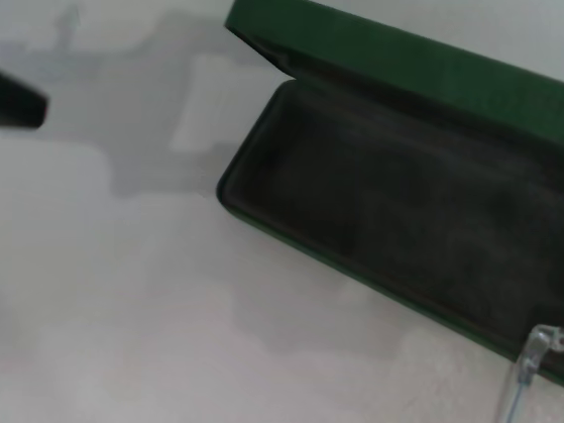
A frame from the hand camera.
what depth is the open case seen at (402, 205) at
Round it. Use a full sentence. From the viewpoint of this photo, the open case seen at (402, 205) is 10 inches away.
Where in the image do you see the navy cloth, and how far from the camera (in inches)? I can't find the navy cloth in this picture.
